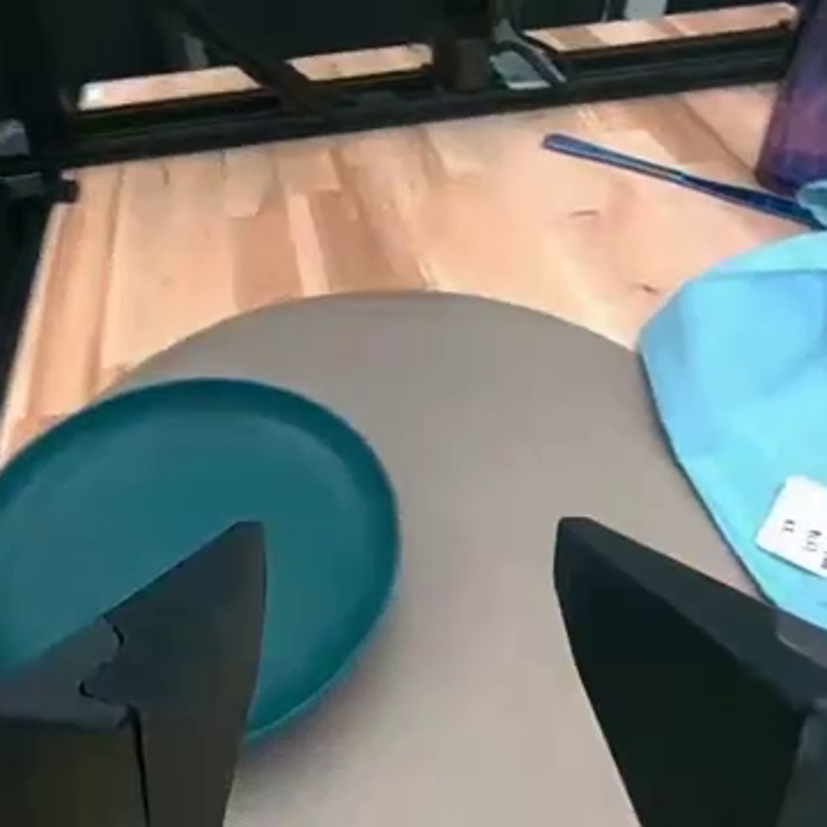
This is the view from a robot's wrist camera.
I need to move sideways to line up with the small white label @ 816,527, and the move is 0.21 m to the right.
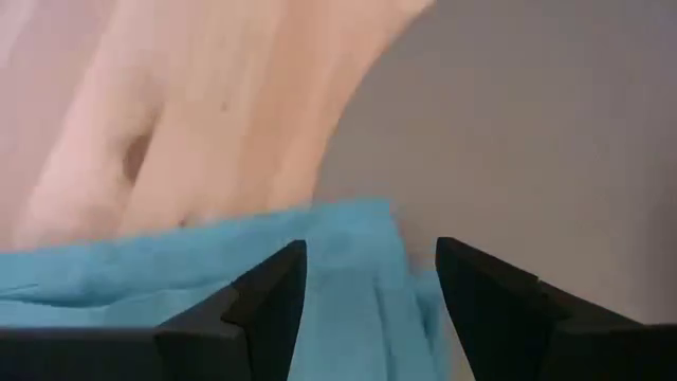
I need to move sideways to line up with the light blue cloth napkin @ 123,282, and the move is 0.10 m to the left.
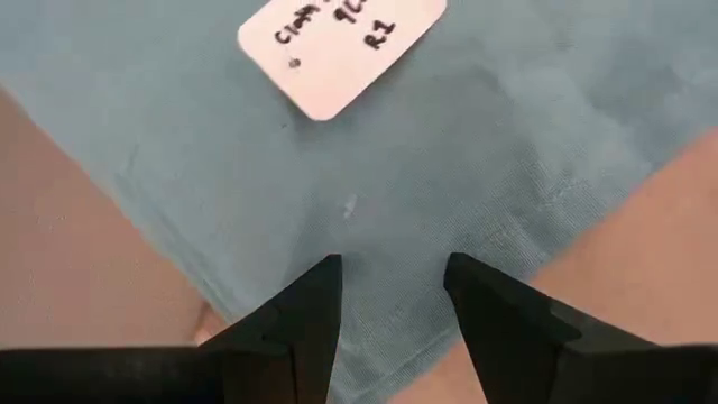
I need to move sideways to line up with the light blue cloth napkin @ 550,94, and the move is 0.04 m to the right.
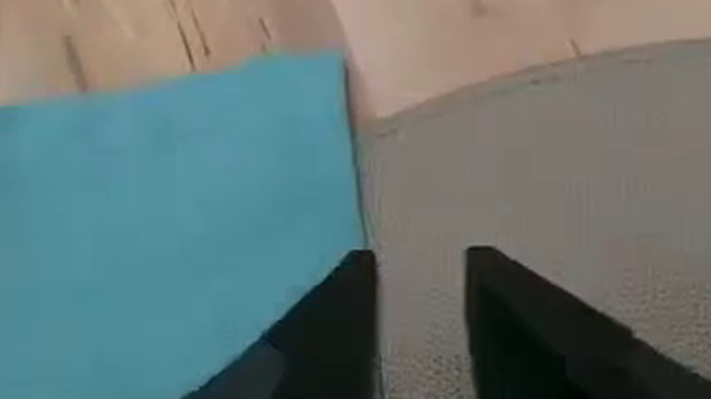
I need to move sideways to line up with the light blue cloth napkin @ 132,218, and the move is 0.06 m to the left.
